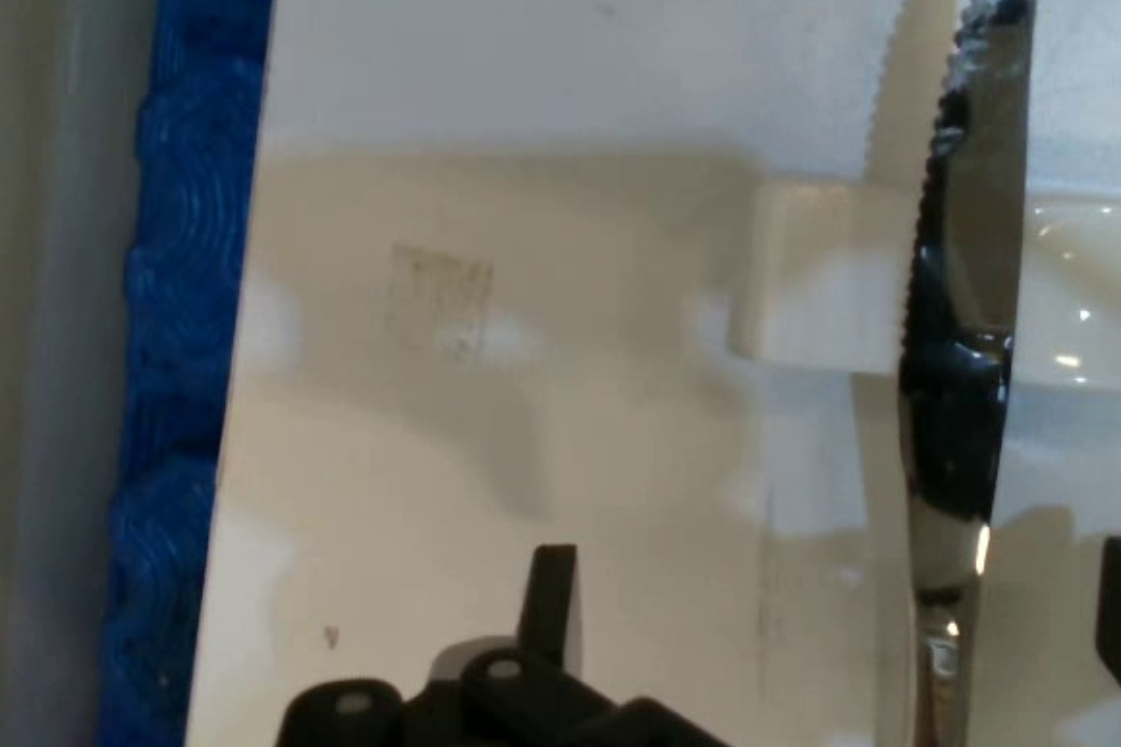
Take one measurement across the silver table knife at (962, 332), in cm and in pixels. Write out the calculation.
Physical size ≈ 1.6 cm
Endpoints: (905, 327), (1013, 338)
Size in pixels = sqrt((1013 - 905)^2 + (338 - 327)^2) = 109 px
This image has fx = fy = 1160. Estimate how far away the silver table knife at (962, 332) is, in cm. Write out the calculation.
Depth = focal length * physical size / size in pixels = 1160 * 1.6 / 109 = 17.0 cm
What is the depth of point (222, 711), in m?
0.234
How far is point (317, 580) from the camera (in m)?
0.227
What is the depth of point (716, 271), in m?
0.208
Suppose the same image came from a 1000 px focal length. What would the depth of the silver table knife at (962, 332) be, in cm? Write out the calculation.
Depth = focal length * physical size / size in pixels = 1000 * 1.6 / 109 = 14.7 cm
